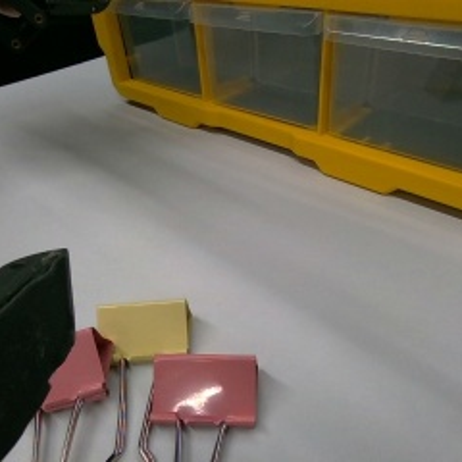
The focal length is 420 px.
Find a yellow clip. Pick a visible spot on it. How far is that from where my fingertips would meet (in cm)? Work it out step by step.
Where the fingertips would meet: pixel (267, 255), depth ≈ 11.2 cm
Yellow clip: pixel (143, 328), depth ≈ 18.9 cm
Ahead = object depth - fingertip depth = 18.9 - 11.2 = 7.7 cm
Right of the fingertips ≈ -5.0 cm
Down from the fingertips ≈ 3.8 cm
Distance = √(ahead² + right² + down²) = √(7.7² + (-5.0)² + 3.8²) = 9.9 cm
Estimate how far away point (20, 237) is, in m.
0.274
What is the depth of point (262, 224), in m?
0.264
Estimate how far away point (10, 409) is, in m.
0.067
